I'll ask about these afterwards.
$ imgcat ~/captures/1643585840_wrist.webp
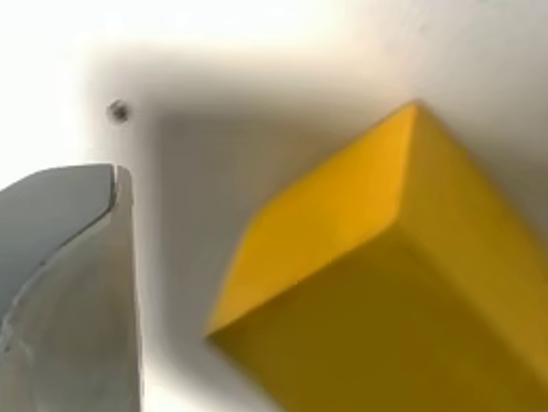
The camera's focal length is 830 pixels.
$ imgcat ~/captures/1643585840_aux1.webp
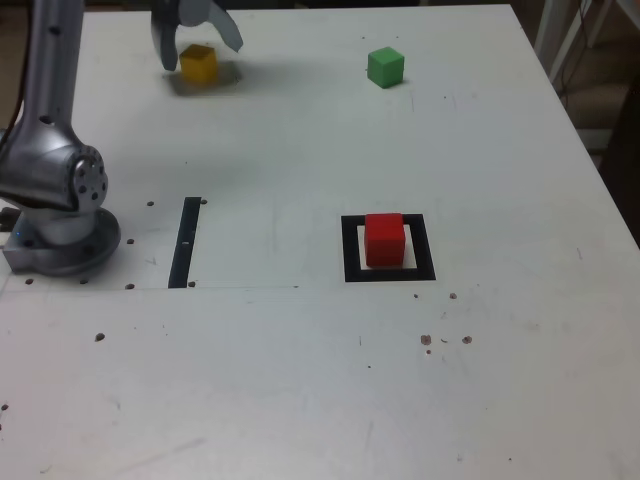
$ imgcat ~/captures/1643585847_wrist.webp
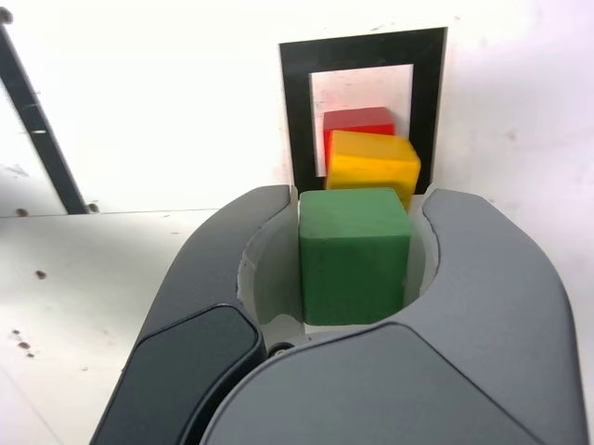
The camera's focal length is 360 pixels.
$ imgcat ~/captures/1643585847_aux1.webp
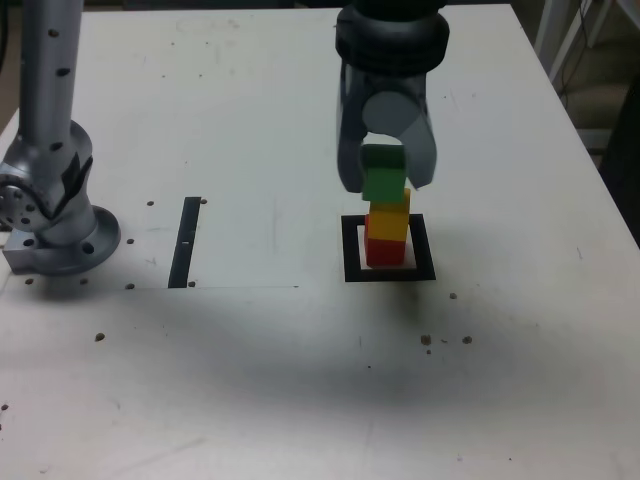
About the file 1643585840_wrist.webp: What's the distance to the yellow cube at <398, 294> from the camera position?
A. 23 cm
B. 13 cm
B
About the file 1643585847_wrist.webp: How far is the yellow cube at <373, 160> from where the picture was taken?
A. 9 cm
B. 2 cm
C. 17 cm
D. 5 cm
C
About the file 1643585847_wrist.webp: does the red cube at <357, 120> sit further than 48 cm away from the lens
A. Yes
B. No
B
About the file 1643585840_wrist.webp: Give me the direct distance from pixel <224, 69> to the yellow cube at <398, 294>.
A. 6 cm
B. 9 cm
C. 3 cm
A
